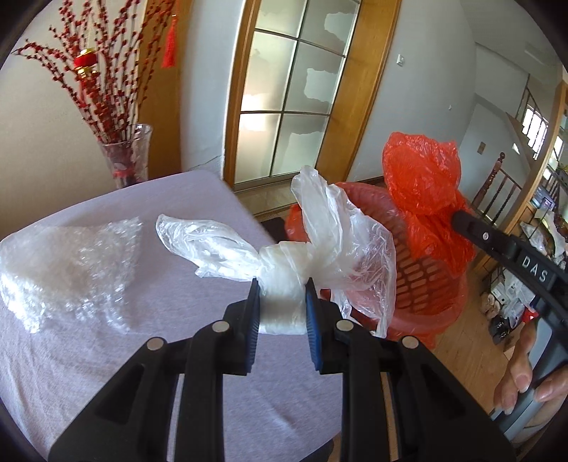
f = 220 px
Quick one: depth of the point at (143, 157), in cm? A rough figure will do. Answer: Roughly 42 cm from the viewpoint.
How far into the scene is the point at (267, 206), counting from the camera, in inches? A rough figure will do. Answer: Somewhere near 57 in.
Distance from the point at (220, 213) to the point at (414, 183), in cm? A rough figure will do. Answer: Looks like 22 cm.
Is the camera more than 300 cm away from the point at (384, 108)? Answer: no
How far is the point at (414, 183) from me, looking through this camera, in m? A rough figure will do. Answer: Estimated at 0.15 m.
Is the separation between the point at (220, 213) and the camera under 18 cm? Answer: no
